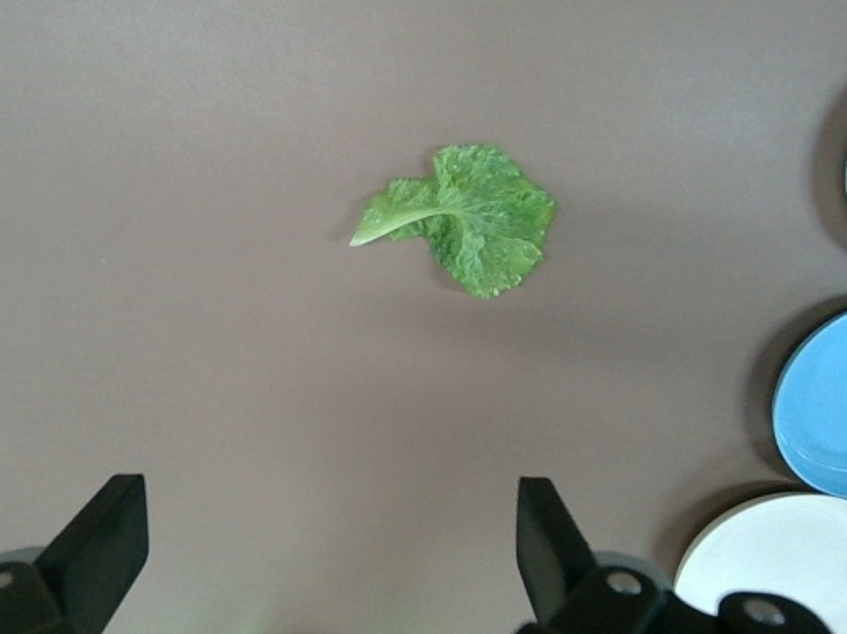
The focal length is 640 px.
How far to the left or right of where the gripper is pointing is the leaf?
About 10.6 cm right.

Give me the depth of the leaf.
Looks like 54.2 cm.

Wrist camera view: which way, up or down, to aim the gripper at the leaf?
The gripper should go up.

